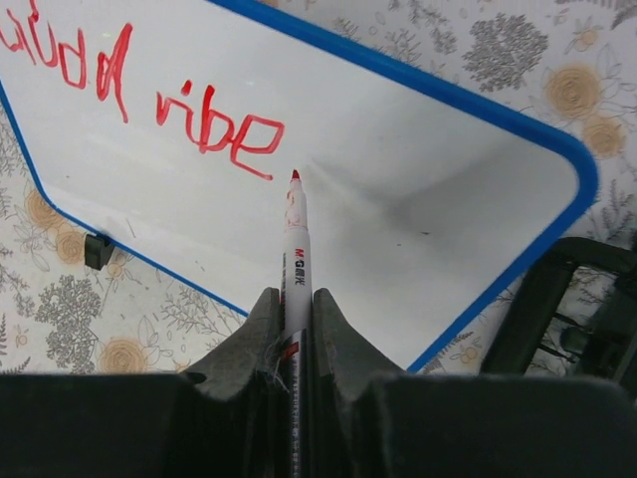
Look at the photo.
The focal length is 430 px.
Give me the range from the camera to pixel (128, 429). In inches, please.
Its depth is about 1.2 inches.
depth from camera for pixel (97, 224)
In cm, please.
Close to 31.4 centimetres.
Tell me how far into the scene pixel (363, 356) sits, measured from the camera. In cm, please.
The depth is 8.6 centimetres.
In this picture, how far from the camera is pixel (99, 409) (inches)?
It's roughly 1.2 inches from the lens.
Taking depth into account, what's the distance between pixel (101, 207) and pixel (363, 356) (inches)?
About 10.5 inches, straight-line.
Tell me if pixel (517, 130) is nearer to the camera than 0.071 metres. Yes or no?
No
